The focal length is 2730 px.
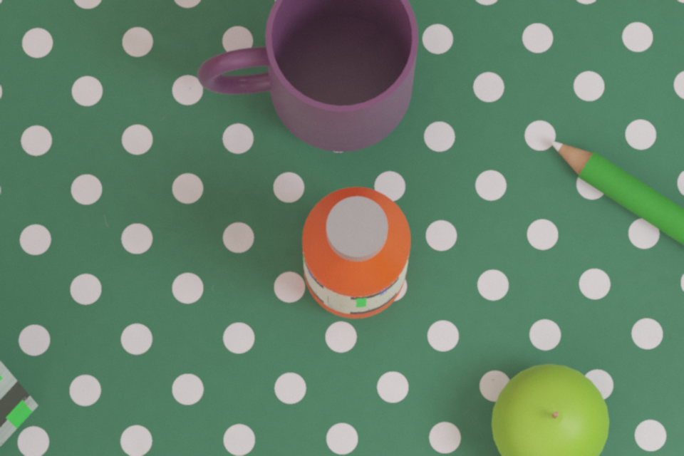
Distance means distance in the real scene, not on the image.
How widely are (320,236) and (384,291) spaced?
5.2cm

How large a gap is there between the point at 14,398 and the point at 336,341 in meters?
0.179

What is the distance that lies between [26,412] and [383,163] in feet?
0.754

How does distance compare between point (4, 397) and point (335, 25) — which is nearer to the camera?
point (4, 397)

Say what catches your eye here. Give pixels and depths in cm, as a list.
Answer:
- mug [329,69]: 145.5 cm

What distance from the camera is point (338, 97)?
57.15 inches

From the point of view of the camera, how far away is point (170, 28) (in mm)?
1463

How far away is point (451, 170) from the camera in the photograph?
144.9 centimetres

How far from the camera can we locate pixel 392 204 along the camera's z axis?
1.359m

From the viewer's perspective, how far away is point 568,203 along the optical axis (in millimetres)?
1445

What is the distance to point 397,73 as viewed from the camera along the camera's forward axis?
1.454 meters

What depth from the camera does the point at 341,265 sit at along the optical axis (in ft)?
4.400

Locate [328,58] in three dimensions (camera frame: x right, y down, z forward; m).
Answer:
(-0.007, -0.091, 1.456)

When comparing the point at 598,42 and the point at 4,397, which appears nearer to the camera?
the point at 4,397

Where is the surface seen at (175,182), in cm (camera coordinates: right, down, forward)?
(-8.8, -2.4, 144.7)

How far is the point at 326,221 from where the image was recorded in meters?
1.343

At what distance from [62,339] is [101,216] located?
69mm
